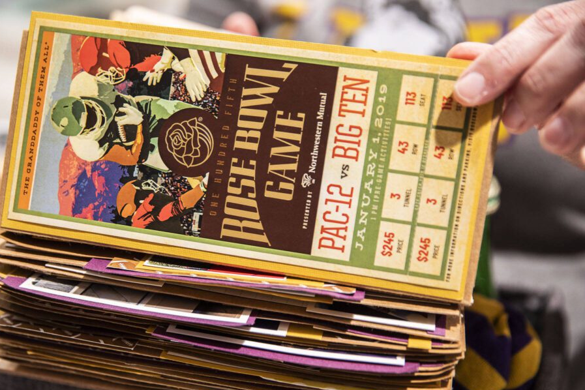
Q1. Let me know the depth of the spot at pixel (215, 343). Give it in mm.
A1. ~306 mm

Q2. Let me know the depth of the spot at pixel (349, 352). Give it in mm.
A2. ~299 mm

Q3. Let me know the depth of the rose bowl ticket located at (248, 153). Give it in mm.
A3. ~301 mm

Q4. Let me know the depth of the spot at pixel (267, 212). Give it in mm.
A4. ~301 mm

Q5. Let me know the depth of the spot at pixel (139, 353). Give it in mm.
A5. ~319 mm

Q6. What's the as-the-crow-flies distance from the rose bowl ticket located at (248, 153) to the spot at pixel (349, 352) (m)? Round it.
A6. ~0.09 m

